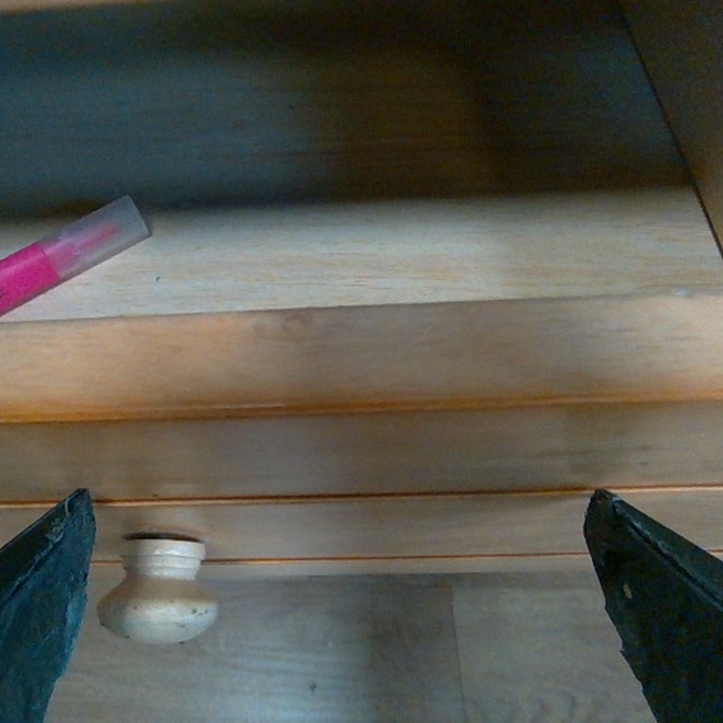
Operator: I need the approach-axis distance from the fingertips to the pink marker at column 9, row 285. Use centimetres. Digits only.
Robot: 10.6
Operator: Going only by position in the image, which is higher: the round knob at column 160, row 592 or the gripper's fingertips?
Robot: The gripper's fingertips
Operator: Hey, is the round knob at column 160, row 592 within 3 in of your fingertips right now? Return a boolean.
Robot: True
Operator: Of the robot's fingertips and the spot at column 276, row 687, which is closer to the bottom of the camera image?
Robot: The spot at column 276, row 687
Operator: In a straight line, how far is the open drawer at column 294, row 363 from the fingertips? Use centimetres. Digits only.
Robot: 3.8
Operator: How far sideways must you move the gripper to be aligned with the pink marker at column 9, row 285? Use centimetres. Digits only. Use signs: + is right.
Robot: -9.6
